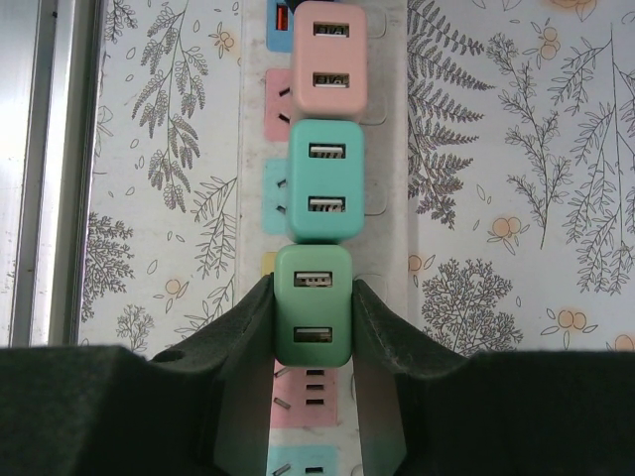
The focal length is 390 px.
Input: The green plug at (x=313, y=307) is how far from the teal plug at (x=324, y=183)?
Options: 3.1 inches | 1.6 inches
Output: 1.6 inches
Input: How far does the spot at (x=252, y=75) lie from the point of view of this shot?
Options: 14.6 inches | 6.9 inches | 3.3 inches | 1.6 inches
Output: 6.9 inches
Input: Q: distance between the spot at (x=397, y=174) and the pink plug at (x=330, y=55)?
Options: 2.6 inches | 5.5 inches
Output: 2.6 inches
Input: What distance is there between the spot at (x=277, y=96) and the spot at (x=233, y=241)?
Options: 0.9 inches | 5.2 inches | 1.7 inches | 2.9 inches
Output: 2.9 inches
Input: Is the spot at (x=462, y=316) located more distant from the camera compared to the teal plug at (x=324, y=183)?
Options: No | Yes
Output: Yes
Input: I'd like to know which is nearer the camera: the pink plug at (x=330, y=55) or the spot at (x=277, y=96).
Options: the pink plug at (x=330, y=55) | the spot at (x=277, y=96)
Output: the pink plug at (x=330, y=55)
